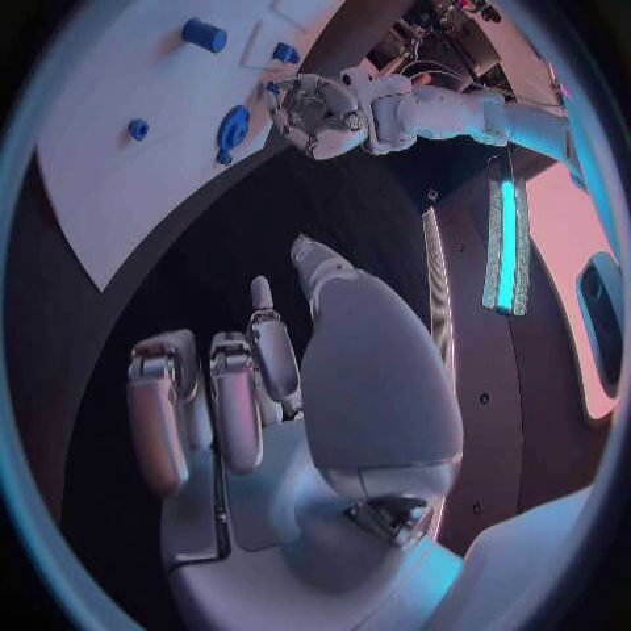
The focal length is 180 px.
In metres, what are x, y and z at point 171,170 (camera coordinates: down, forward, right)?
(-0.139, 0.146, -0.169)

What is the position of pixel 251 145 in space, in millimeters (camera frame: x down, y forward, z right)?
(-277, 288, -123)

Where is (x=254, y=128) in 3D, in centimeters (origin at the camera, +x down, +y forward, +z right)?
(-27.6, 25.0, -10.6)

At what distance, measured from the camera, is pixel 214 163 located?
0.735 ft

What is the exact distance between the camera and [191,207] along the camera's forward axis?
10.22 inches

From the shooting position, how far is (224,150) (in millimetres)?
210

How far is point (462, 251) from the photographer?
67.34 inches

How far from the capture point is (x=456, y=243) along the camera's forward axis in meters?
1.811

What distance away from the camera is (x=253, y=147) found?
30.2 cm

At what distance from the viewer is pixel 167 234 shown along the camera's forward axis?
0.758 ft

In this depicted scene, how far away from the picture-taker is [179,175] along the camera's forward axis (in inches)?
6.53

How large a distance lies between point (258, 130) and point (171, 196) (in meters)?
0.203

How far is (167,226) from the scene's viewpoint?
0.725 feet
